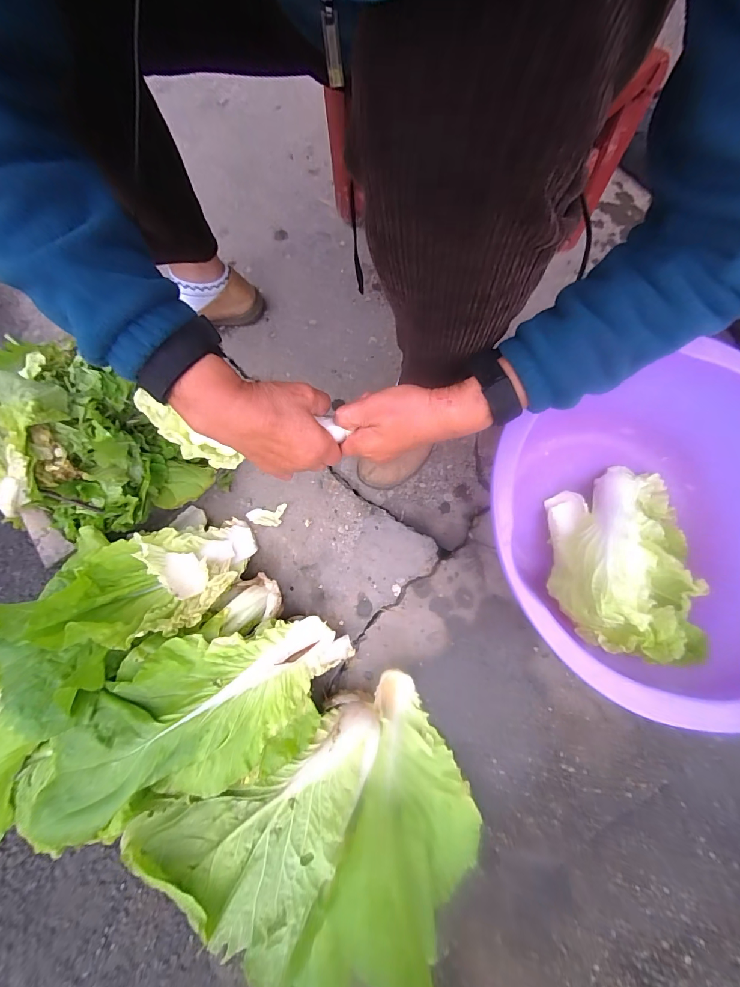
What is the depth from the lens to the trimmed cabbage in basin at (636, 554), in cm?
49.5
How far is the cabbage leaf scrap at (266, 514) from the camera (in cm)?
57.7
